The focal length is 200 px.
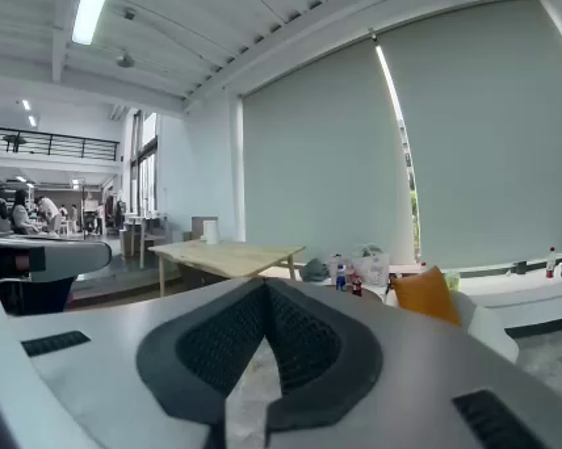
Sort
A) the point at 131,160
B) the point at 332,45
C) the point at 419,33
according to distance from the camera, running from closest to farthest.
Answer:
1. the point at 419,33
2. the point at 332,45
3. the point at 131,160

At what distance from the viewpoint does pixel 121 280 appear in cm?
215.9

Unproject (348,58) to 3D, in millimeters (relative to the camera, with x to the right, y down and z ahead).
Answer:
(680, -1515, 1426)

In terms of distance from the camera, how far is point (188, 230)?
3.025 m

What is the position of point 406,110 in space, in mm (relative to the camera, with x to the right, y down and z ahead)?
(1010, -836, 1268)

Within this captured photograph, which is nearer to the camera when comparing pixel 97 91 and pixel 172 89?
pixel 97 91

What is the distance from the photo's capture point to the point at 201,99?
94.68 inches

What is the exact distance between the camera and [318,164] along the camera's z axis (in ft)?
5.953

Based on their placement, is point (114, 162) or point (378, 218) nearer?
point (378, 218)

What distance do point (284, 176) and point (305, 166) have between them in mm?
268

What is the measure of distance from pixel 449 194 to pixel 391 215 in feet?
1.529

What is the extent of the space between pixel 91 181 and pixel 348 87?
322.90 inches

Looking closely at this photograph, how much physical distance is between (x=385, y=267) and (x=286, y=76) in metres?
2.137

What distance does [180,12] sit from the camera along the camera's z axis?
103.8cm

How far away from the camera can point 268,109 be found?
2.039m

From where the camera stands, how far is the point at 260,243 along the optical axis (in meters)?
2.362

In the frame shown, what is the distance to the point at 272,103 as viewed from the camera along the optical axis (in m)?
2.000

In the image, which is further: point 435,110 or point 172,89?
point 172,89

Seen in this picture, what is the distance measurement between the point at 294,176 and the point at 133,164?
21.760 ft

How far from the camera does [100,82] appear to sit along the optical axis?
1626mm

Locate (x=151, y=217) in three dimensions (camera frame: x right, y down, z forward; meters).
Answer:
(-2.307, -0.051, 3.184)

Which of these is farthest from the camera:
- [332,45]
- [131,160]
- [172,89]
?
[131,160]

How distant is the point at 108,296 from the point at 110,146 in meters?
6.917
